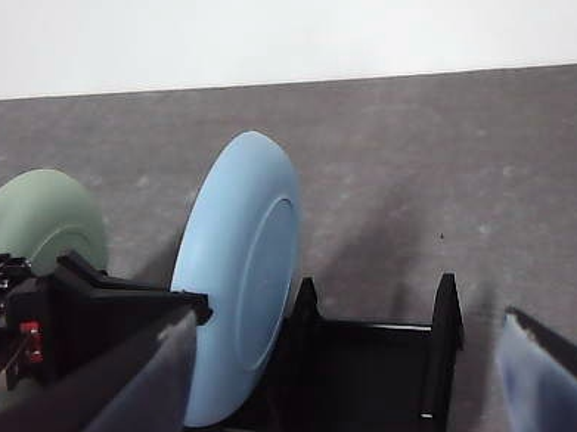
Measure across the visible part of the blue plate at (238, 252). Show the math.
Real size: about 18.4 cm
Edge pixels: (197, 424), (265, 137)
Size in pixels = sqrt((265 - 197)^2 + (424 - 137)^2) = 295 px
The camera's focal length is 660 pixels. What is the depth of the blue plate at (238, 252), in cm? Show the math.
Distance = focal length * real size / size in pixels = 660 * 18.4 / 295 = 41.2 cm
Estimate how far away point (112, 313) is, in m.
0.366
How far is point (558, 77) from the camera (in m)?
0.778
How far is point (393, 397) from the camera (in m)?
0.500
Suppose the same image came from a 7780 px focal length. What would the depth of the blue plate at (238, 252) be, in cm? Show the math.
Distance = focal length * real size / size in pixels = 7780 * 18.4 / 295 = 485.3 cm
